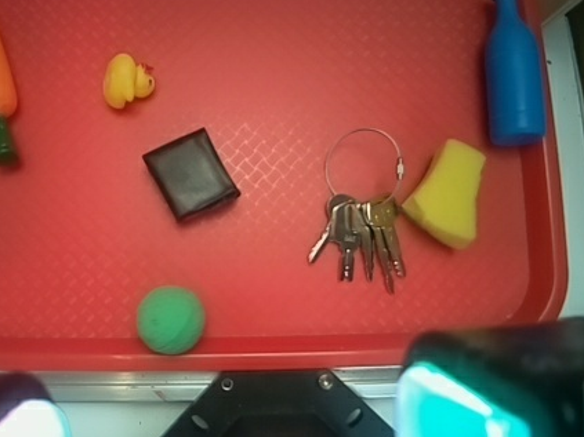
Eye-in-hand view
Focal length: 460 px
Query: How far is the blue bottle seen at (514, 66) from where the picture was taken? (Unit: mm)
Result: It's about 317 mm away.
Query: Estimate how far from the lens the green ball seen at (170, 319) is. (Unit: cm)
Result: Looks like 25.9 cm.
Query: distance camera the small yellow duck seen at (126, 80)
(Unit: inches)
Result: 11.2 in.
